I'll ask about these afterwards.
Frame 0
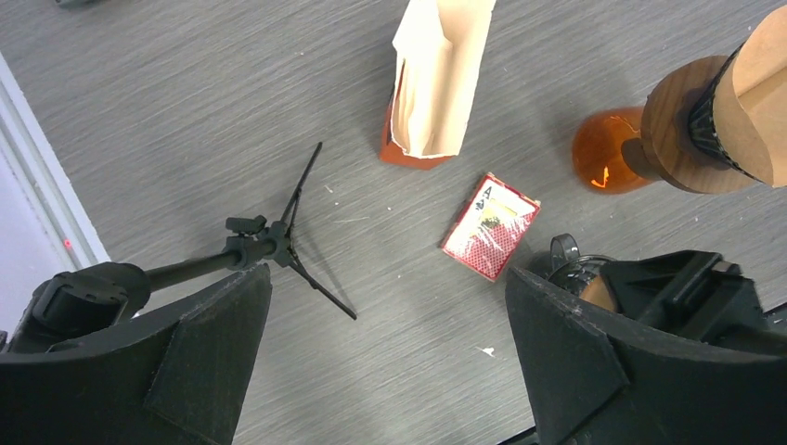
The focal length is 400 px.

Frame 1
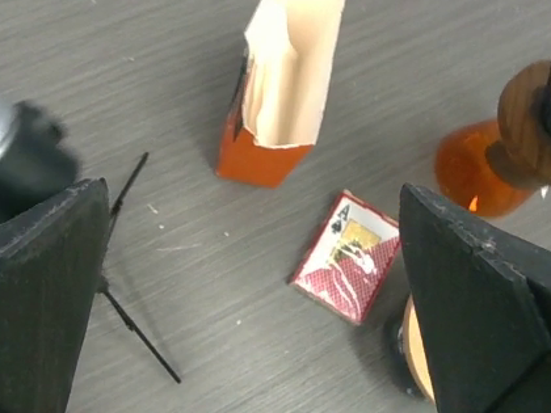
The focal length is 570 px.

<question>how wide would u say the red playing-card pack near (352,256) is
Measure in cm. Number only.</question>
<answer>6.9</answer>
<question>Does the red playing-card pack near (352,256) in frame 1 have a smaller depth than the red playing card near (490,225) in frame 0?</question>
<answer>no</answer>
